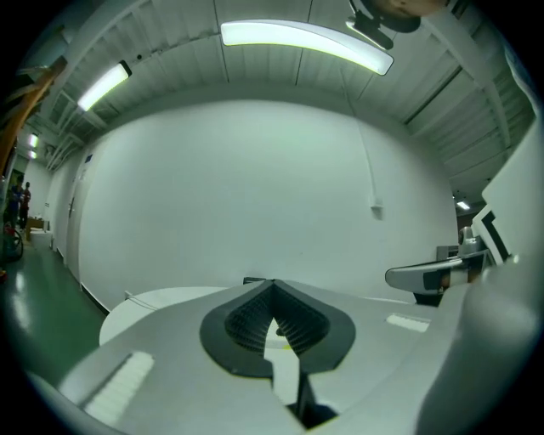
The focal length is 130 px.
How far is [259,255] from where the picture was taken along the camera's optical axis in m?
0.641

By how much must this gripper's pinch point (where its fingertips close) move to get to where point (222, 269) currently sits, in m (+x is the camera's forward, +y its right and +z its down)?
(0.511, -0.267, 0.224)

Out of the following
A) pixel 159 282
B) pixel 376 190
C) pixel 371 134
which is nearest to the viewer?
pixel 159 282

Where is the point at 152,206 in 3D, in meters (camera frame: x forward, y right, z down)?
(0.667, -0.789, -0.074)

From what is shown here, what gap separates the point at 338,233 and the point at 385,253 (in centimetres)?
38.0

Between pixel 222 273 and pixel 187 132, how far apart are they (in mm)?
1030

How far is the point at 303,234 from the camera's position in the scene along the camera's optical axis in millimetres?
662

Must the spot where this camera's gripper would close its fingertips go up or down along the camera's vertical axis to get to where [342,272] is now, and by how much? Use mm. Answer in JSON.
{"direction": "down", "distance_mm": 254}

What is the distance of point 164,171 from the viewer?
2.336 feet

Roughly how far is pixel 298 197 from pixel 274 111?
0.707 m

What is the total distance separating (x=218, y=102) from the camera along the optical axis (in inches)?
32.65

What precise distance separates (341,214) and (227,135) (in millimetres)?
888

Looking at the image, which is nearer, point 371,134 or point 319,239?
point 319,239

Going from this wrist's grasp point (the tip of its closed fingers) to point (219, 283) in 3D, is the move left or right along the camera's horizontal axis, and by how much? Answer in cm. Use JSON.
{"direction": "left", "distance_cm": 28.2}

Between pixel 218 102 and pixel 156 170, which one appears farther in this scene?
pixel 218 102

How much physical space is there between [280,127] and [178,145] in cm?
75.2

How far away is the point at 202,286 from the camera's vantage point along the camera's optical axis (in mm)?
588

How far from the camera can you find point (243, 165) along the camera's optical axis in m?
0.721

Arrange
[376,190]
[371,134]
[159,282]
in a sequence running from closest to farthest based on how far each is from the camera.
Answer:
1. [159,282]
2. [376,190]
3. [371,134]

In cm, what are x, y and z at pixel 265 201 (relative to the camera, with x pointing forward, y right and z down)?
(68.7, -3.3, -8.3)

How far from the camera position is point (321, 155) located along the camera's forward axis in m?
0.739

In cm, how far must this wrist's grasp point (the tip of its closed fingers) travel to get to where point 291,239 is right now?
55.9

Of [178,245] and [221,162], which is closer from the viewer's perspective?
[178,245]

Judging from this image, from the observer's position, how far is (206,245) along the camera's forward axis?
639 mm

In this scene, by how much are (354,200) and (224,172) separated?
800 mm

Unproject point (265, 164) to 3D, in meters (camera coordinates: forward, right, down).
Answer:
(0.723, -0.036, -0.312)

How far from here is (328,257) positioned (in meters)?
0.644
